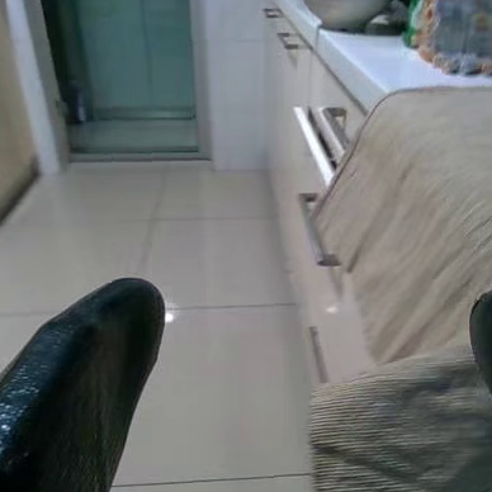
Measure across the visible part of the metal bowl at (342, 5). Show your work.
Physical size ≈ 11.8 cm
Edges: (306, 4), (385, 8)
Apparent size = √((385 - 306)² + (8 - 4)²) = 79 px
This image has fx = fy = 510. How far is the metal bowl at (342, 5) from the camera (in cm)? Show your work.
Distance from the camera = focal length · physical size / apparent size = 510 · 11.8 / 79 = 76.2 cm
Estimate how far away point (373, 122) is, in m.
0.45
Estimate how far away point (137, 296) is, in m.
0.09
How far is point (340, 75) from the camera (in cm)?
64.2
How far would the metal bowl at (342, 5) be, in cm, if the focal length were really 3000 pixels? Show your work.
Distance from the camera = focal length · physical size / apparent size = 3000 · 11.8 / 79 = 448.1 cm
